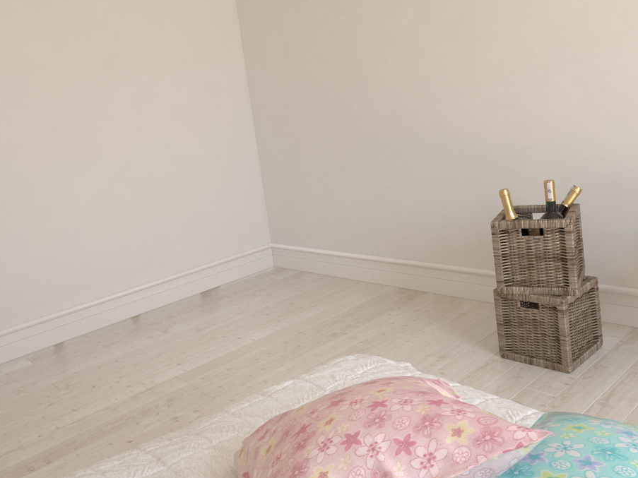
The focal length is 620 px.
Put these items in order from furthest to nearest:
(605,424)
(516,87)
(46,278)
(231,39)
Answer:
(231,39)
(46,278)
(516,87)
(605,424)

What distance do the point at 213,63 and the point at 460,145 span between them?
1695mm

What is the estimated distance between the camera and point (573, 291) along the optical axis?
2.17 meters

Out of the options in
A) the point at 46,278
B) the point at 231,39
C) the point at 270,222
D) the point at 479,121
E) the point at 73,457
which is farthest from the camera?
the point at 270,222

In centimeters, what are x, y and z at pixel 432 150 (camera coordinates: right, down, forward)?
(55, -43, 301)

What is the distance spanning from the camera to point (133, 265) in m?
3.52

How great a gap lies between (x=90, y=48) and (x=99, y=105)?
0.30m

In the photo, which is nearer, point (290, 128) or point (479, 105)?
point (479, 105)

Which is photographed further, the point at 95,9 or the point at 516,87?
the point at 95,9

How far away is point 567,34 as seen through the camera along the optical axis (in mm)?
2384

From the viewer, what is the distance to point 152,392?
2530mm

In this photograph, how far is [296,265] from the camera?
3998 mm

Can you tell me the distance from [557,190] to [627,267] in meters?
0.40

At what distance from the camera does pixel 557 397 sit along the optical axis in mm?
2070

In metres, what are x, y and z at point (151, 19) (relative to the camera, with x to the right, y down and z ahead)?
(-0.95, -1.25, 3.45)

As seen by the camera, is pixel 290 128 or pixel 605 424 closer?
pixel 605 424

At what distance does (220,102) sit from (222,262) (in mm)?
993

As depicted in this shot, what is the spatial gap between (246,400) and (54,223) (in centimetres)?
236

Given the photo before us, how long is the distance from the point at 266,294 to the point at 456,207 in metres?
1.22

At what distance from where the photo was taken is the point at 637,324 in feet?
8.17

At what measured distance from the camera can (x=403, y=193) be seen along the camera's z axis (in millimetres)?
3216

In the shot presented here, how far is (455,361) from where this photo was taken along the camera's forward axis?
242 cm

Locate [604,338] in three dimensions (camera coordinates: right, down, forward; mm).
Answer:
(1098, 380, 2441)
